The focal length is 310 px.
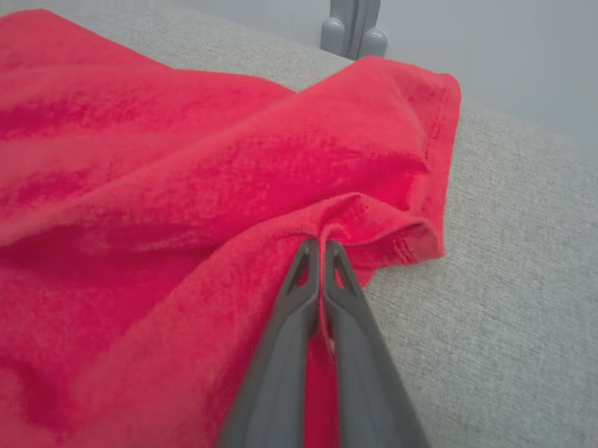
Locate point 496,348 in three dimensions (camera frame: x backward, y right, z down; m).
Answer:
(-0.138, 0.091, 0.058)

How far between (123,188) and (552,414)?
0.20m

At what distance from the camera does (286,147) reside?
12.0 cm

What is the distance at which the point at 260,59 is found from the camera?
9.19 inches

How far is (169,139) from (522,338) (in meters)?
0.19

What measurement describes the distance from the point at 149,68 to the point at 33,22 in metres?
0.08

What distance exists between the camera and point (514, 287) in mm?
153

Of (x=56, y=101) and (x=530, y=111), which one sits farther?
(x=530, y=111)

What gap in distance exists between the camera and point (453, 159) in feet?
0.64

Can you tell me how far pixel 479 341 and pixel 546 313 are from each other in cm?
4.2

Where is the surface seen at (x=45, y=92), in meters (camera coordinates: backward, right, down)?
(-0.147, -0.123, -0.064)

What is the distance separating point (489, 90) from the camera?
474 millimetres

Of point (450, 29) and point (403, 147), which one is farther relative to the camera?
point (450, 29)

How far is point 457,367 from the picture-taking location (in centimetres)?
13.4

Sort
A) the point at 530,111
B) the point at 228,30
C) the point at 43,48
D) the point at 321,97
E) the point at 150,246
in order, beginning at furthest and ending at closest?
the point at 530,111 > the point at 228,30 > the point at 43,48 > the point at 321,97 > the point at 150,246

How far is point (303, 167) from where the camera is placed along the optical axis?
0.12 meters

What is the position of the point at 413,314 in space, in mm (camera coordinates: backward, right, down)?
(-143, 54, 43)

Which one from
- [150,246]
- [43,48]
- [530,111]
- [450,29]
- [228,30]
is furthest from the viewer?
[530,111]

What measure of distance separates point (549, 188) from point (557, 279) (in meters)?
0.07

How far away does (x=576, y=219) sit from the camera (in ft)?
0.58

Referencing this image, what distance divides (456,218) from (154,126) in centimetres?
16.7

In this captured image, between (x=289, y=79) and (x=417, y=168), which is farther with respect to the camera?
(x=289, y=79)

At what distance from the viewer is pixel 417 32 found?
0.45 metres
